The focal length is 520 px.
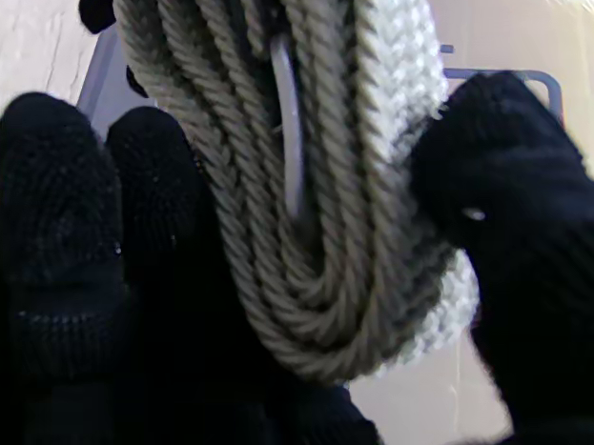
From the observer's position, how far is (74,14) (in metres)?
0.491

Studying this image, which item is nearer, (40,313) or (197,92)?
(40,313)

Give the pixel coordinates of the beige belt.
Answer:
(318, 171)

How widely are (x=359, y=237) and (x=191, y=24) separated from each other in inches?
2.23

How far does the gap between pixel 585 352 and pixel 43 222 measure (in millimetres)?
69

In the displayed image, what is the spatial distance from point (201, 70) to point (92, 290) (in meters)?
0.051

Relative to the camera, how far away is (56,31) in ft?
1.505

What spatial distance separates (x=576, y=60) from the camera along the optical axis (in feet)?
1.642

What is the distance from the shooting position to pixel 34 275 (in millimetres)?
69

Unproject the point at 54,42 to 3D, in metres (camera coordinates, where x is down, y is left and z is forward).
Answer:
(-0.170, 0.227, 0.457)

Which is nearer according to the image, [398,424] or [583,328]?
[583,328]

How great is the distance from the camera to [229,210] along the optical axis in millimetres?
98

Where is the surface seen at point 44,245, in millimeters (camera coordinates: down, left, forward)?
(3, 36, 68)

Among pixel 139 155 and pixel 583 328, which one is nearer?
pixel 583 328

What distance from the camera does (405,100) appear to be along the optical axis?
8.7 centimetres

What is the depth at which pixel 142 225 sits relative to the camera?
0.091 m

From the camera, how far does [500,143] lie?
0.083 metres
